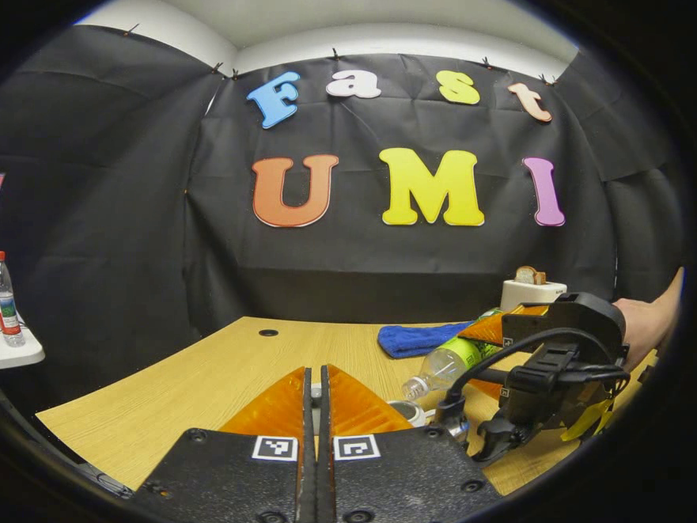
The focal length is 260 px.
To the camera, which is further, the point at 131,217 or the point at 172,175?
the point at 172,175

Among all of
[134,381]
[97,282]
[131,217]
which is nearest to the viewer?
[134,381]

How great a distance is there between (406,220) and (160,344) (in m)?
0.924

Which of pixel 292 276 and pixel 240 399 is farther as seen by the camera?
pixel 292 276

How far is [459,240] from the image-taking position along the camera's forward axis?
71.4 cm

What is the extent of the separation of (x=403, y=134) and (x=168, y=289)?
100.9cm

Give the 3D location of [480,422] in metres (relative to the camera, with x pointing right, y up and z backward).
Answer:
(0.186, -0.236, -0.234)

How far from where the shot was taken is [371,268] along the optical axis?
729mm

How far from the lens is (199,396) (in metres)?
0.265

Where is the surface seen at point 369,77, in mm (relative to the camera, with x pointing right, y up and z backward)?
(125, 868, -786)

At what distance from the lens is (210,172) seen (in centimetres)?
78.0

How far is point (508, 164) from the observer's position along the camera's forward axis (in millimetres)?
698

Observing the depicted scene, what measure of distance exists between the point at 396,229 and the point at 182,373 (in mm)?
676

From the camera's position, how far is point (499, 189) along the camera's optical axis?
0.701m

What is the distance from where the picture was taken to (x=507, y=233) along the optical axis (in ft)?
2.276

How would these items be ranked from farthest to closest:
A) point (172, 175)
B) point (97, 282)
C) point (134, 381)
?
point (172, 175) → point (97, 282) → point (134, 381)

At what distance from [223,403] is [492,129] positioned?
115.3 cm

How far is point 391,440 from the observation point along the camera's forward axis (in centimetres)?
6.5

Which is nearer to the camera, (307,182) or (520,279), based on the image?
(520,279)

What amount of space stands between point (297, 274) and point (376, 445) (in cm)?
70.4

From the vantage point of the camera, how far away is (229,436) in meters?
0.060

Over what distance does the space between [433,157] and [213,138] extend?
0.842 meters

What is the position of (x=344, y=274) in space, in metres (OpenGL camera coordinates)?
(-0.011, -0.042, -0.734)
